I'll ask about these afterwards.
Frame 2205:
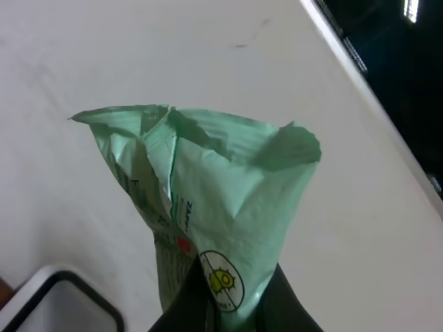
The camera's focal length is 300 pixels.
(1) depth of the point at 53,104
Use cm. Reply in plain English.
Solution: The depth is 24 cm.
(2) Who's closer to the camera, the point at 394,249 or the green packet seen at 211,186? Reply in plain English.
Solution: The green packet seen at 211,186, by the look of it.
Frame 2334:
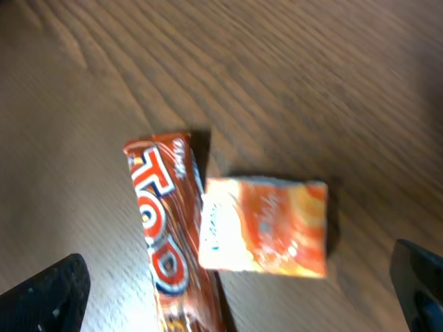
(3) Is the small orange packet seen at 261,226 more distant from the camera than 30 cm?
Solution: No.
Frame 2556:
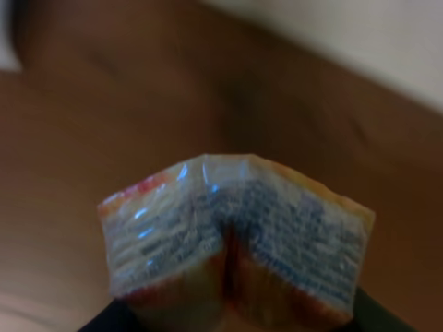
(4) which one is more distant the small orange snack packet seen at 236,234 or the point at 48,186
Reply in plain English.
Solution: That's the point at 48,186.
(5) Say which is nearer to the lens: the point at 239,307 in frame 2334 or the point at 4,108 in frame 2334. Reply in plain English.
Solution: The point at 239,307 in frame 2334 is closer.
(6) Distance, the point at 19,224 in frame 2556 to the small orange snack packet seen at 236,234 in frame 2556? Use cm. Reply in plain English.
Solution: Just about 26 cm.
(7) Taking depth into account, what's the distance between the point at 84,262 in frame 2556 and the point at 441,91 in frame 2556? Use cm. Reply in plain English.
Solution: About 50 cm apart.
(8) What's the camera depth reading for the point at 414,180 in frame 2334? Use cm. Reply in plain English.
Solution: Around 18 cm.
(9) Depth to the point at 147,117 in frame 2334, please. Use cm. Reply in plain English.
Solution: About 22 cm.
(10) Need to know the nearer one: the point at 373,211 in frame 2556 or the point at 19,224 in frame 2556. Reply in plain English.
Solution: The closer one is the point at 19,224 in frame 2556.
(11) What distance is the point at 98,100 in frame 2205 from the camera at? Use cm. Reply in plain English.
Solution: Roughly 23 cm.
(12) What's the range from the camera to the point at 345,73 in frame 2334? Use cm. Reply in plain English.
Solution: Depth: 20 cm.
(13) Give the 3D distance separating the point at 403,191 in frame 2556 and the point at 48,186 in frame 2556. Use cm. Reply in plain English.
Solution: Just about 43 cm.
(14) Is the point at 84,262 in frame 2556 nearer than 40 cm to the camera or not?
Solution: Yes.
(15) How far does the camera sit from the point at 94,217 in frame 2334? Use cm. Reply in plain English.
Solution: It's roughly 22 cm from the lens.
